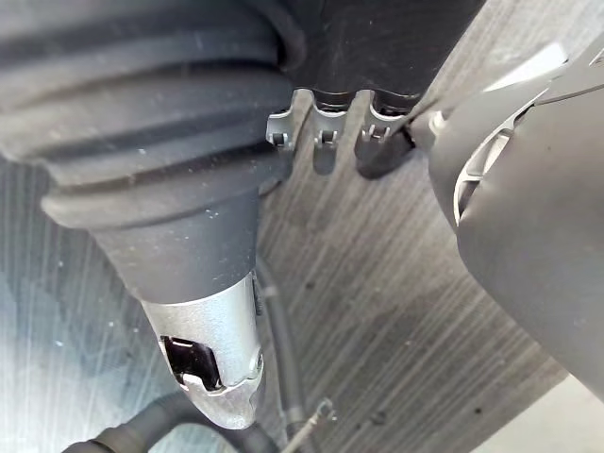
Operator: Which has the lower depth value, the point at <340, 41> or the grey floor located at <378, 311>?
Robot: the point at <340, 41>
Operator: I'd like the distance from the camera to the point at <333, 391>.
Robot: approximately 77.1 centimeters
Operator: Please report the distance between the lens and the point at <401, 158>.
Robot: approximately 54.3 centimeters
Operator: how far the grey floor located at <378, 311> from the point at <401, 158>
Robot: approximately 34.7 centimeters
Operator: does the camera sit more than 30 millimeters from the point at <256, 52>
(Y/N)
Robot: Y
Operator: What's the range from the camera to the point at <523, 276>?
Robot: approximately 9.1 centimeters
